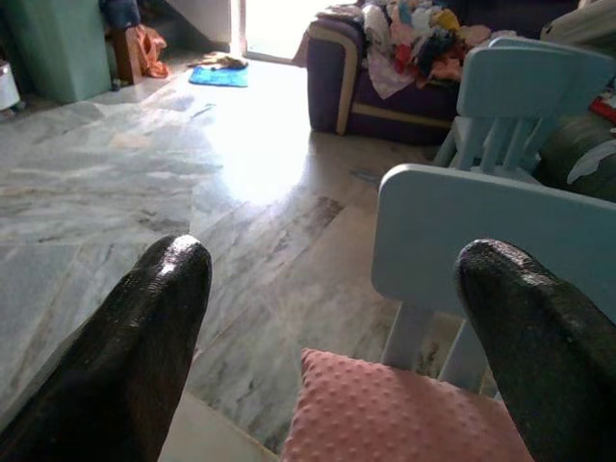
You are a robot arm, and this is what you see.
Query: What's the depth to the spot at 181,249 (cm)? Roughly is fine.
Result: I'd say 9cm.
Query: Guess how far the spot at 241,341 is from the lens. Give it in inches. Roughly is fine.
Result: Estimated at 40in.
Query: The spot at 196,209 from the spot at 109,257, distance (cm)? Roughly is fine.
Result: That's roughly 34cm.
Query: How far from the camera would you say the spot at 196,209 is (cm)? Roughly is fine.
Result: The depth is 142cm.
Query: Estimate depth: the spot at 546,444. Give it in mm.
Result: About 70mm from the camera.
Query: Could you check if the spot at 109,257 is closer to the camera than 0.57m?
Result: No.
